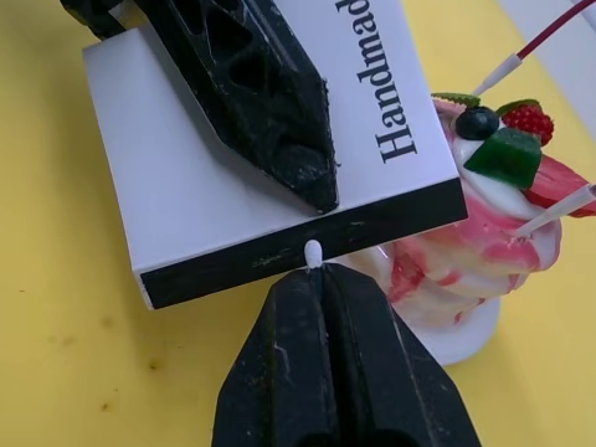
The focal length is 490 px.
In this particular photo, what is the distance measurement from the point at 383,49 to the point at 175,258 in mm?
74

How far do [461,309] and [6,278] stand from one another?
0.559 ft

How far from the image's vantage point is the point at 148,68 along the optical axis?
12.4 centimetres

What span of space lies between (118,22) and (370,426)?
13.3cm

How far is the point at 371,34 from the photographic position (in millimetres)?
125

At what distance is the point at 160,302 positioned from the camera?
12.7 centimetres

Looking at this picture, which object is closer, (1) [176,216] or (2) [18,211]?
(1) [176,216]

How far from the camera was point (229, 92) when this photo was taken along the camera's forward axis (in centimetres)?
11.1

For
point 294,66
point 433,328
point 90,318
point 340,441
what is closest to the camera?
point 340,441

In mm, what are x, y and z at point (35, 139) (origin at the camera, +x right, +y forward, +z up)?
(-102, 185, 33)

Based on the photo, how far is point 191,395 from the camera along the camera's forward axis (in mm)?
161

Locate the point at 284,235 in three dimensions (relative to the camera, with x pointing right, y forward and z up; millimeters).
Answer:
(-3, 118, -3)

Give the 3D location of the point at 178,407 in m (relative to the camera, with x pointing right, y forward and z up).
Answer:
(-0.039, 0.157, -0.061)

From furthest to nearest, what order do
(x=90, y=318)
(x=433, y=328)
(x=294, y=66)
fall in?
(x=433, y=328)
(x=90, y=318)
(x=294, y=66)

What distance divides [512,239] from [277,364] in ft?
0.425

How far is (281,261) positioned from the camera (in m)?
0.121

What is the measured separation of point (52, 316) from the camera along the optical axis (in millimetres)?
154

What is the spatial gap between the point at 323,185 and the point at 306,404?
6.3 centimetres

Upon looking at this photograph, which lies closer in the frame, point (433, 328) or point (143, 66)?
point (143, 66)

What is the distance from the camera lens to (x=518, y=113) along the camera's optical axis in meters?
0.188

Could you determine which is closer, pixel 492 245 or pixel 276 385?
pixel 276 385

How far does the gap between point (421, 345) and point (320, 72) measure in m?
0.075

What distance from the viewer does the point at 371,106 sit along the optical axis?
0.401 ft
